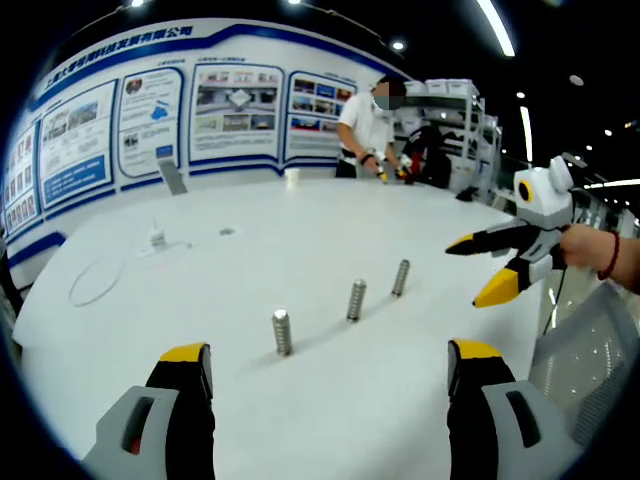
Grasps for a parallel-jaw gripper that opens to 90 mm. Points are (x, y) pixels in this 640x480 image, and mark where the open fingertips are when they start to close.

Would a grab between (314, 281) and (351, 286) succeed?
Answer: No

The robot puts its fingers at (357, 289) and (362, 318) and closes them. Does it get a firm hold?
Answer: Yes

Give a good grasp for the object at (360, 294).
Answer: [[335, 300], [376, 305]]

